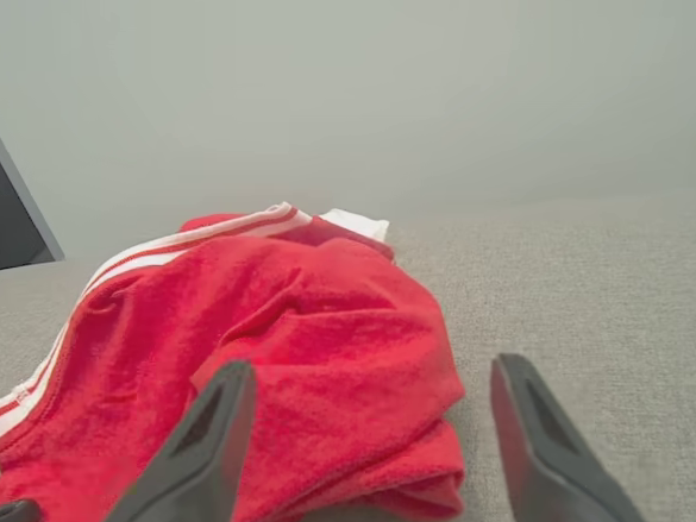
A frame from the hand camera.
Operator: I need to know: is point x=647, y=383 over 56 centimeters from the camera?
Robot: No
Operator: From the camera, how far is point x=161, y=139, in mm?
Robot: About 811 millimeters
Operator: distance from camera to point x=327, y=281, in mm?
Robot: About 202 millimeters
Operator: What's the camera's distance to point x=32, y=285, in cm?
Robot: About 51.0 centimeters
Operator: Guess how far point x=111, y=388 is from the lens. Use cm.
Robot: About 22.5 centimeters
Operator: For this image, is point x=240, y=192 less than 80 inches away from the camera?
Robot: Yes
